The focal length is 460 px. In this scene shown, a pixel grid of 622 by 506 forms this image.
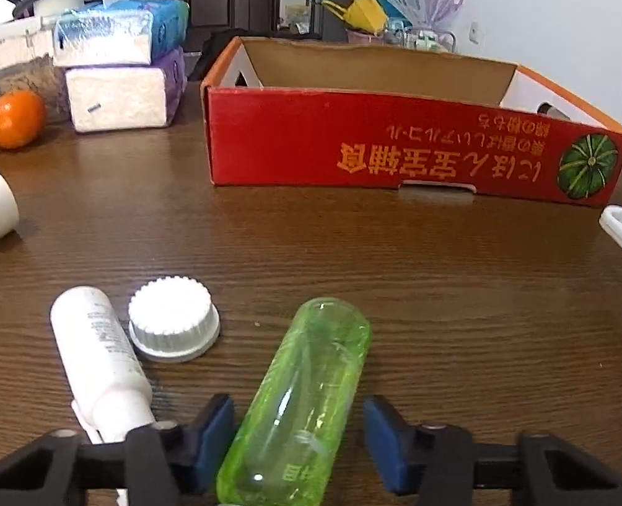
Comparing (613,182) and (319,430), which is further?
(613,182)

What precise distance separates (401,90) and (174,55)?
0.835 ft

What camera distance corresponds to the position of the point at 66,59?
1.221ft

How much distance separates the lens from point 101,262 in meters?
0.241

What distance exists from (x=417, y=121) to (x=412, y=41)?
5.782 ft

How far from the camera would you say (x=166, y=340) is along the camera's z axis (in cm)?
18.1

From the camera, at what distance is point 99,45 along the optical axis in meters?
0.367

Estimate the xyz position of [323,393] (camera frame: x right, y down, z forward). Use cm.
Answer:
(0.4, 4.2, 13.5)

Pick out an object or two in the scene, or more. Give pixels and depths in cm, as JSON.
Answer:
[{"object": "green bottle", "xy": [298, 405], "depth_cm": 13.0}, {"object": "white bottle", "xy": [100, 350], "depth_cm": 15.5}, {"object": "table", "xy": [428, 281], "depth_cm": 24.3}, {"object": "red box", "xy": [403, 145], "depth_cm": 30.5}]

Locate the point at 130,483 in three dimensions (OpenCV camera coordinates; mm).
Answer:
(-33, 41, 71)

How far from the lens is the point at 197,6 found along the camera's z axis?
408.0cm

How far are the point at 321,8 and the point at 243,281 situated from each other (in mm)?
2932

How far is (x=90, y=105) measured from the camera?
393 millimetres

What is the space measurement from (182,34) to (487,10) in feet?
5.108

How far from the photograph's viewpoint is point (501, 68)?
0.487 m

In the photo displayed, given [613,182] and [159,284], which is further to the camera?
[613,182]

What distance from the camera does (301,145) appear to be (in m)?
0.301

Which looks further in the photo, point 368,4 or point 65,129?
point 368,4
